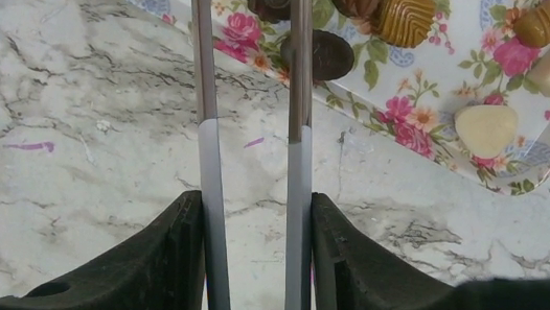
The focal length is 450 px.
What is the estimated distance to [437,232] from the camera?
0.291 meters

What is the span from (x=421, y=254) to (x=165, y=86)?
192 mm

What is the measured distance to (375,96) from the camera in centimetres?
25.1

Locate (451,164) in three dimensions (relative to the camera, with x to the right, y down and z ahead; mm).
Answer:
(100, 5, 257)

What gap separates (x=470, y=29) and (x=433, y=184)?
93mm

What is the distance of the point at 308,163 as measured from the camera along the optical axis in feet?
0.454

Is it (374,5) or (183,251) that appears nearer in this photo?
(183,251)

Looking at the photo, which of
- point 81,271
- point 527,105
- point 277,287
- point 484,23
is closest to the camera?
point 81,271

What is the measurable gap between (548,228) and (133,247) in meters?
0.293

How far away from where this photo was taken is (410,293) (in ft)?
0.229

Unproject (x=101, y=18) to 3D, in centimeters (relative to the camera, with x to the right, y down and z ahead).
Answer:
(-8.7, -6.9, 22.6)

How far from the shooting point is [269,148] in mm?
260

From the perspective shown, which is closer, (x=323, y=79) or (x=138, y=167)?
(x=323, y=79)

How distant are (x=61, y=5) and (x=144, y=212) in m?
0.120

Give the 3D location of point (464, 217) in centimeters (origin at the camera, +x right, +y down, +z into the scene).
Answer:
(12.1, 4.0, 28.9)

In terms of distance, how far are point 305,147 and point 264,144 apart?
12.1 cm

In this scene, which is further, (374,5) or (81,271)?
(374,5)

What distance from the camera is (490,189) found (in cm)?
26.2

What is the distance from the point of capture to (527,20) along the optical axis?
235 millimetres

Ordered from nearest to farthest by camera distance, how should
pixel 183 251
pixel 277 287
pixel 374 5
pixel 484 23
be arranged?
pixel 183 251 < pixel 374 5 < pixel 484 23 < pixel 277 287

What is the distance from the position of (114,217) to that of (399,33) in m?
0.188

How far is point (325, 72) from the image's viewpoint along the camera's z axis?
223 mm

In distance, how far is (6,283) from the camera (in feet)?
0.902
